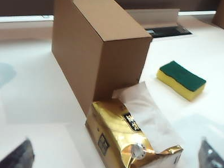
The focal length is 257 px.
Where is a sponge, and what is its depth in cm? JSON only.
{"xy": [182, 79], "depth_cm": 60.9}
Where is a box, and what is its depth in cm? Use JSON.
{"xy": [96, 40], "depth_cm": 39.5}
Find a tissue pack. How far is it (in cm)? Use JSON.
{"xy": [130, 142], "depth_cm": 37.1}
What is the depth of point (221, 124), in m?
0.550
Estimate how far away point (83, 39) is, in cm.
43.8
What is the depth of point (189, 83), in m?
0.602
